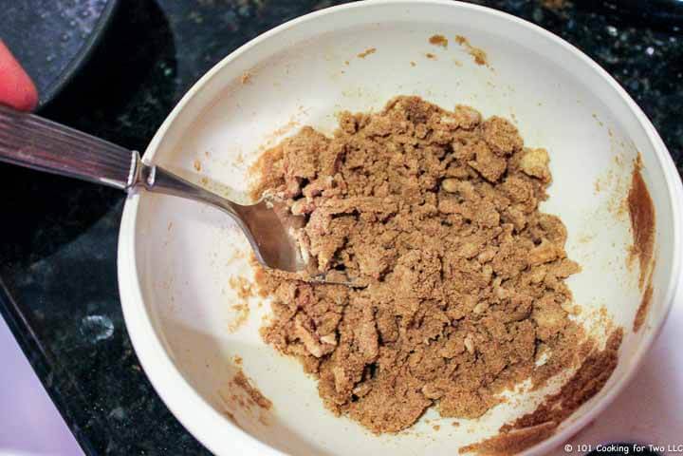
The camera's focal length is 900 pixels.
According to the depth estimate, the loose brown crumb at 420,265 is eleven inches from the camera.
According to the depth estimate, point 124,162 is ten inches from the camera.
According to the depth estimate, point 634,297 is ten inches from the camera.
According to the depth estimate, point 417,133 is twelve inches from the camera.
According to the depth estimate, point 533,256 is eleven inches from the camera.
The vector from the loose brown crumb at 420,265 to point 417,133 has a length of two inches.
